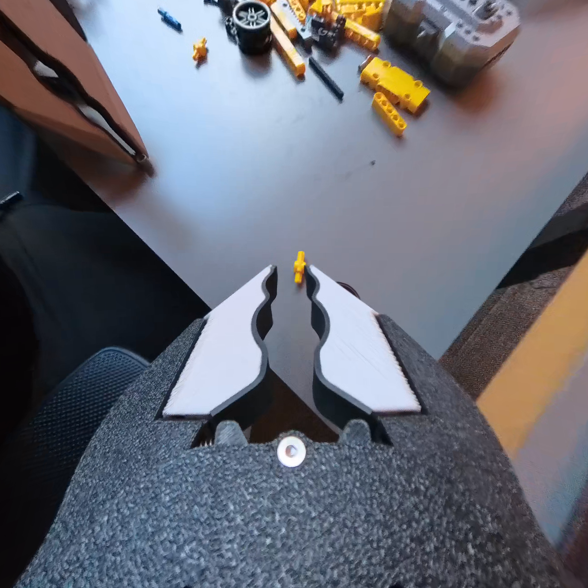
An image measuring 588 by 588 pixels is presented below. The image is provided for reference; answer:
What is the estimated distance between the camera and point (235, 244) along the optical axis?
0.598 ft

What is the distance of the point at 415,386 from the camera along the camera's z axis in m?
0.070

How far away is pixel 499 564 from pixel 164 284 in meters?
0.293

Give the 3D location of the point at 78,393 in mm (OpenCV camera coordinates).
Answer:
(-168, 77, 192)

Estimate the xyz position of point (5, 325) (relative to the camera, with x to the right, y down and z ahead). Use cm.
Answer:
(-26.4, 2.8, 22.5)

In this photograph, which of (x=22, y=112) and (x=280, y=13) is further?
(x=280, y=13)

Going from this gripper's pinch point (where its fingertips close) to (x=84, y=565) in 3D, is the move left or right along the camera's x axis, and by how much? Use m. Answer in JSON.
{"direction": "left", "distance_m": 0.032}

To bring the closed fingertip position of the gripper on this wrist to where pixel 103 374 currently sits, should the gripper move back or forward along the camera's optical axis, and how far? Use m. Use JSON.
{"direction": "forward", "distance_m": 0.045}

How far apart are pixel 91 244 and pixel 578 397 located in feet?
1.266

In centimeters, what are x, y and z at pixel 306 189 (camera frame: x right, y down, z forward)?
(1.0, -8.2, 19.3)

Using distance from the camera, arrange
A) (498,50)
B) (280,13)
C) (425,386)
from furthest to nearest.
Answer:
1. (280,13)
2. (498,50)
3. (425,386)

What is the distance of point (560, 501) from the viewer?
83mm

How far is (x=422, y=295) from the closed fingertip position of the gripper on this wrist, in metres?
0.099

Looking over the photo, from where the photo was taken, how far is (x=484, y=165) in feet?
0.666

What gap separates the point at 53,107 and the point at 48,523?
0.898 feet

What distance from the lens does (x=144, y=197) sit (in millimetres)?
187

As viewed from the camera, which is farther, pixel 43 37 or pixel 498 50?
pixel 498 50

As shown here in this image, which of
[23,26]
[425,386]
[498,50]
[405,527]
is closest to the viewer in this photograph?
[405,527]

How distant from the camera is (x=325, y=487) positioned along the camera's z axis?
1.83 inches

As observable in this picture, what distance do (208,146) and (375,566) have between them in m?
0.241

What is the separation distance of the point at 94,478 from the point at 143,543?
20 millimetres

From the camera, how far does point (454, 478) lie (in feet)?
0.167

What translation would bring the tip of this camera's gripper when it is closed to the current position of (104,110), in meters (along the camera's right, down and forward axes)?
(-0.126, -0.108, 0.011)

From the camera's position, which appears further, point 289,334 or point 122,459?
point 289,334

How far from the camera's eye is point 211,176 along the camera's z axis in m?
0.193

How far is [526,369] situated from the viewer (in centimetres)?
10.8

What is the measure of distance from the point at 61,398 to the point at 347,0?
41.6 centimetres
